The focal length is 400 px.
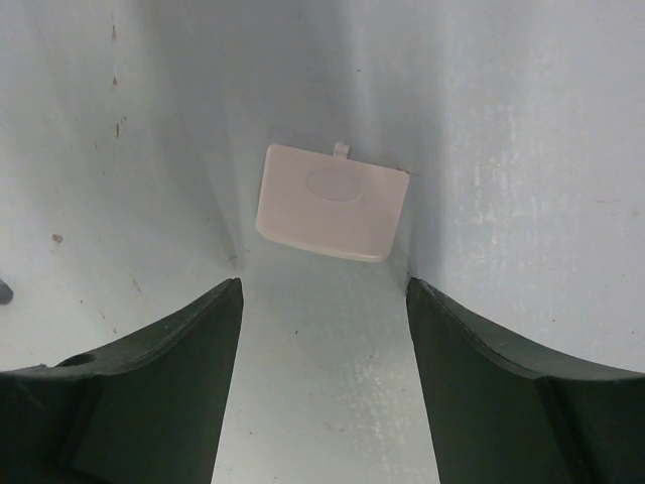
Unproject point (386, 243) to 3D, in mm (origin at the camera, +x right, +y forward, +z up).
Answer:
(22, 146, 0)

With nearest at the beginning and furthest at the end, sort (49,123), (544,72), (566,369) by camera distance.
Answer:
(566,369) → (544,72) → (49,123)

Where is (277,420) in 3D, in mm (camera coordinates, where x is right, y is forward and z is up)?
(-24, 190, -85)

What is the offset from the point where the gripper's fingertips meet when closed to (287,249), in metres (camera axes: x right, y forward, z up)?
(-0.014, 0.002, 0.015)

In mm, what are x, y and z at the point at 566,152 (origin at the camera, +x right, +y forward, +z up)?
(78, 126, 30)

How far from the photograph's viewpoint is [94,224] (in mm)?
157

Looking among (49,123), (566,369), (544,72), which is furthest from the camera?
(49,123)

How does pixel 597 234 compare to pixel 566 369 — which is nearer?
pixel 566 369

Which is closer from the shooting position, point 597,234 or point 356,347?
point 597,234

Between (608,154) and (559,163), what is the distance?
15mm

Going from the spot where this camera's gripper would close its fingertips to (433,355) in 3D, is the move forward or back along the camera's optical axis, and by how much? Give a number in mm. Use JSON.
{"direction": "back", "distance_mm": 35}

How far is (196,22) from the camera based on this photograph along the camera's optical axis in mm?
123

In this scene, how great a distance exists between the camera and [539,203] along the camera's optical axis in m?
0.134

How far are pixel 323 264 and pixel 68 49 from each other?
11.5 cm

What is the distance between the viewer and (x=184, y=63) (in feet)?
0.422

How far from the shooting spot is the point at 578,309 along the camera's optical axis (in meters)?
0.148

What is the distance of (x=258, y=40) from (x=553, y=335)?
0.500 ft

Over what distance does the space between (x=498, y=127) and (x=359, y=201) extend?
2.00 inches

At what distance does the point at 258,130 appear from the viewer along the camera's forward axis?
135 millimetres

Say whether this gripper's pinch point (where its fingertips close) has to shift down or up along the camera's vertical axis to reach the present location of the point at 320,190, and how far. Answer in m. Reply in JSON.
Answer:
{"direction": "up", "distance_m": 0.036}

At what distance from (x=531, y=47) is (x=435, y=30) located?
0.029 metres

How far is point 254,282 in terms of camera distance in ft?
0.524

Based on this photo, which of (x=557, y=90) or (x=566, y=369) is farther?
(x=557, y=90)

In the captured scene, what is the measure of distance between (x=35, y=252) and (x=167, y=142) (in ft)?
0.269

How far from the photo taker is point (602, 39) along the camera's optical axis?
0.113 metres

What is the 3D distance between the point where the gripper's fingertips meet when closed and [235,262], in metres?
0.037

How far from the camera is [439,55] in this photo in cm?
11.9
